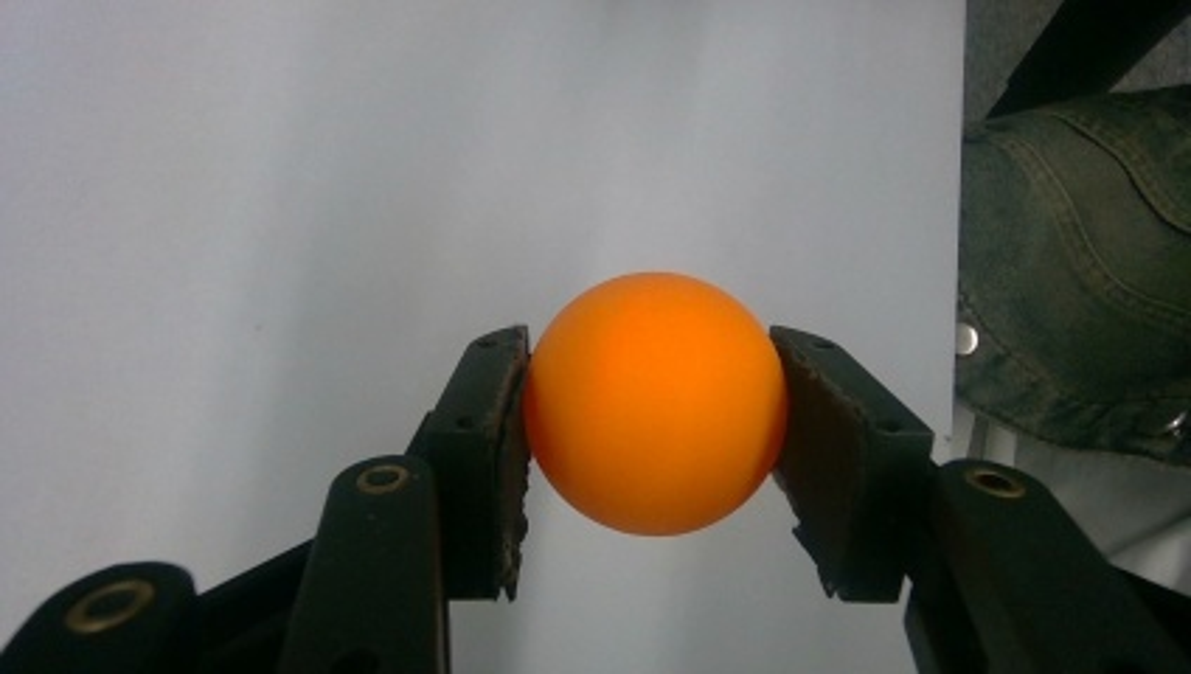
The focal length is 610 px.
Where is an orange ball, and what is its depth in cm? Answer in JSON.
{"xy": [655, 383], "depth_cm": 7.4}
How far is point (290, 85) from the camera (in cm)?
24.5
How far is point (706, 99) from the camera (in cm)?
24.5
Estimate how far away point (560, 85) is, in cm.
24.7
